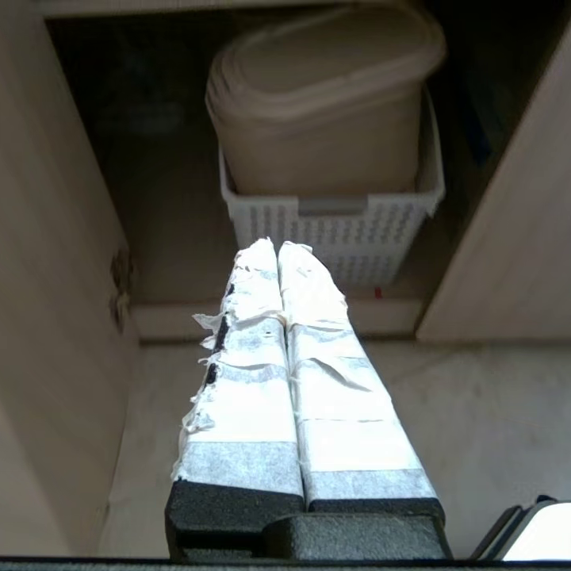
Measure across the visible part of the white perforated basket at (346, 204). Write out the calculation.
Physical span ≈ 25.0 cm
Edges: (236, 235), (443, 177)
Span in the image = √((443 - 236)² + (235 - 177)²) = 215 px
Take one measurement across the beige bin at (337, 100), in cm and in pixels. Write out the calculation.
Physical span ≈ 22.4 cm
Edges: (208, 107), (420, 97)
Span in the image = √((420 - 208)² + (107 - 97)²) = 212 px
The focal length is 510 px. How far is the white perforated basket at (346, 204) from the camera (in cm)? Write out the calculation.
Depth = focal length · physical span / span in the image = 510 · 25.0 / 215 = 59.3 cm
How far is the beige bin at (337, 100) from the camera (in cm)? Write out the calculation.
Depth = focal length · physical span / span in the image = 510 · 22.4 / 212 = 53.9 cm
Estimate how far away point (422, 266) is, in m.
0.747
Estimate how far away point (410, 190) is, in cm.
64.8
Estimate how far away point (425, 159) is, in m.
0.626
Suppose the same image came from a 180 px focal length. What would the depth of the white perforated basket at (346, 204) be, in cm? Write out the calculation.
Depth = focal length · physical span / span in the image = 180 · 25.0 / 215 = 20.9 cm
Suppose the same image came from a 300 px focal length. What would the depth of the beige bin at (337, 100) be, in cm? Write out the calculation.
Depth = focal length · physical span / span in the image = 300 · 22.4 / 212 = 31.7 cm
